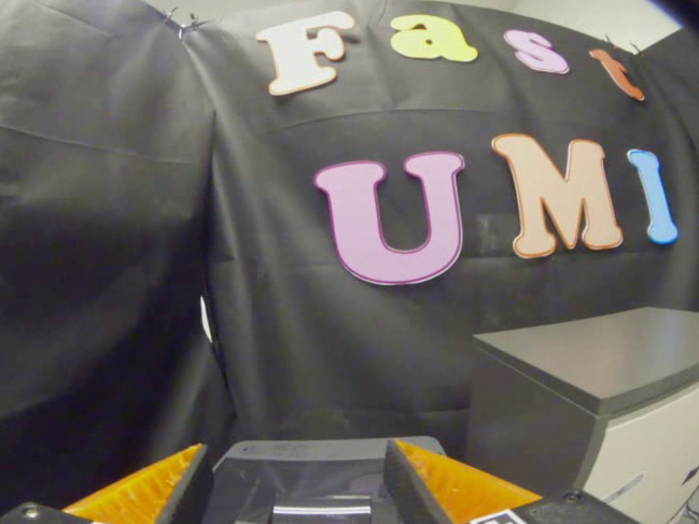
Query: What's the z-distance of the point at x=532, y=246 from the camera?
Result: 37.2 centimetres
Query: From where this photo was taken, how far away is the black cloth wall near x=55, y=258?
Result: 25.2 centimetres
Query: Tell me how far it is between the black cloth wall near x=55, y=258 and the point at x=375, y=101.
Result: 39.7 centimetres
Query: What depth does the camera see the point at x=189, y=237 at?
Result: 38.8 centimetres
